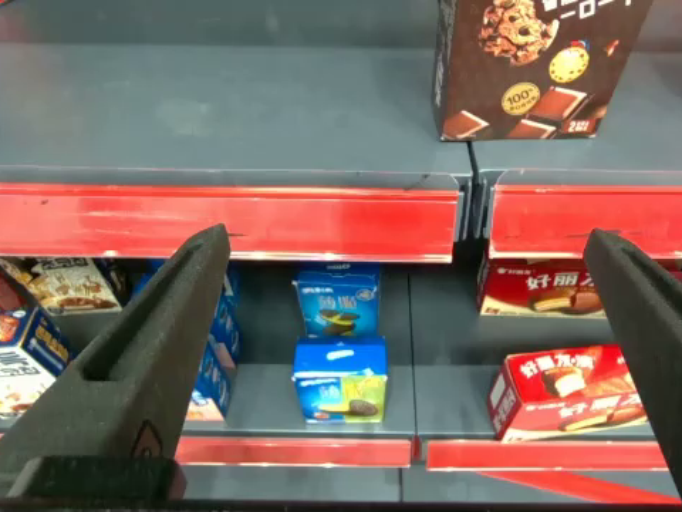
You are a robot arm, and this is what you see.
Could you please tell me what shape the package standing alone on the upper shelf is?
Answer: It is a rectangular box.
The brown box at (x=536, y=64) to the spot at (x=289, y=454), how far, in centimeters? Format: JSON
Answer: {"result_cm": 51.1}
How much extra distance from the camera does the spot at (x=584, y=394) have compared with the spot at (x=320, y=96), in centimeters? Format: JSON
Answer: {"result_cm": 15.0}
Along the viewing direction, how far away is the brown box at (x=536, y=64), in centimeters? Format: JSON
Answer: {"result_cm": 22.0}
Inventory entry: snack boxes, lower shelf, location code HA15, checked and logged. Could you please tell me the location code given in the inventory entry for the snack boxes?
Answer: The location code given is HA15.
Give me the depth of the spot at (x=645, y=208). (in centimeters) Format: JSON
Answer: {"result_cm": 23.3}
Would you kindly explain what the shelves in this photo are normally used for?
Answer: They are normally used for storing and displaying products.
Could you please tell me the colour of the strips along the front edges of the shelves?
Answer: The strips along the shelf edges are red.
